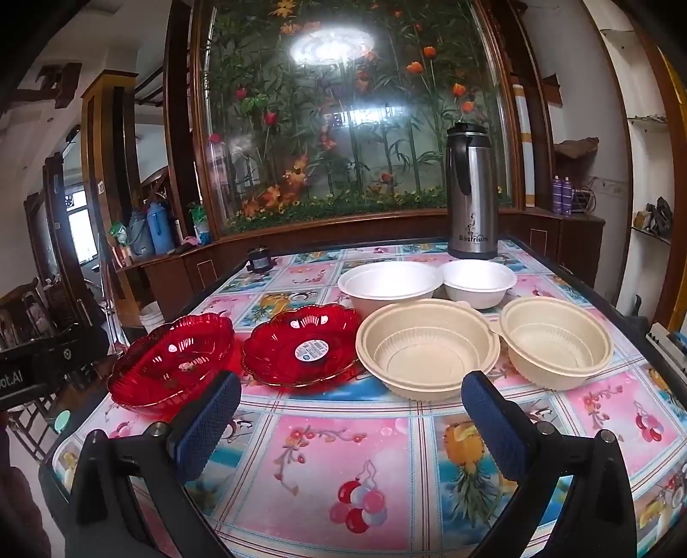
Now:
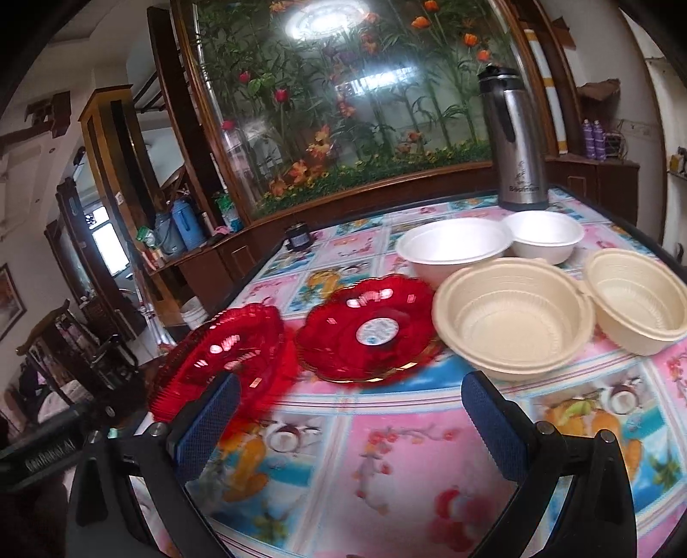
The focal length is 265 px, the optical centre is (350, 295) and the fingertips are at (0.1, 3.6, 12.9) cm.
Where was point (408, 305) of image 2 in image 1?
[340, 331]
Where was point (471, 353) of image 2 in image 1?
[385, 374]
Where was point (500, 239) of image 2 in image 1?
[431, 282]
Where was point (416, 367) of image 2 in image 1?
[337, 381]
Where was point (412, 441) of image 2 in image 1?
[326, 439]
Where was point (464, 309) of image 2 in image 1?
[386, 339]
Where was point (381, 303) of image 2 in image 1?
[319, 327]
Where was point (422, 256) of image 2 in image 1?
[360, 291]
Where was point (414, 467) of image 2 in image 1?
[324, 460]
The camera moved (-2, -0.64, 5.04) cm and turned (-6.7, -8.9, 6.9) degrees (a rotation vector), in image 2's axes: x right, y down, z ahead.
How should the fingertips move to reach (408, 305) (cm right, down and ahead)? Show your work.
Match in image 1: (340, 331)
Lens distortion: small
Without the rotation = (340, 331) rotated by (6.7, 8.9, -6.9) degrees = (384, 298)
Disparity in x = 384 − 408 = -24 px
Pixels from centre = 384 − 350 = 34 px
Depth = (focal length × move right − pixels from centre × move ahead) / disparity = (265 × (-2) − 34 × 5.04) / (-24) = (-530 − 171.36) / (-24) = -701.36 / (-24) = 29.2 cm
Right of the camera = (x − centre x) × depth / focal length = (408 − 350) × 29.2 / 265 = 6.4 cm
Down from the camera = (y − centre y) × depth / focal length = (305 − 295) × 29.2 / 265 = 1.1 cm
Offset = (right, down, depth) − fingertips = (6.4, 1.1, 29.2) − (0.1, 3.6, 12.9) = (6.3, -2.5, 16.3) cm
Is that point where the fingertips would close? no
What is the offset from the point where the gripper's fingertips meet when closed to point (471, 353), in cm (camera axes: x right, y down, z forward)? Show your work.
Match in image 1: (385, 374)
Lens distortion: too large to triangulate
Depth by eye ≈ 17.0 cm
Right of the camera ≈ 8.6 cm
Down from the camera ≈ 4.1 cm
Offset = (right, down, depth) − fingertips = (8.6, 4.1, 17.0) − (0.1, 3.6, 12.9) = (8.5, 0.5, 4.1) cm
Is that point where the fingertips would close? no
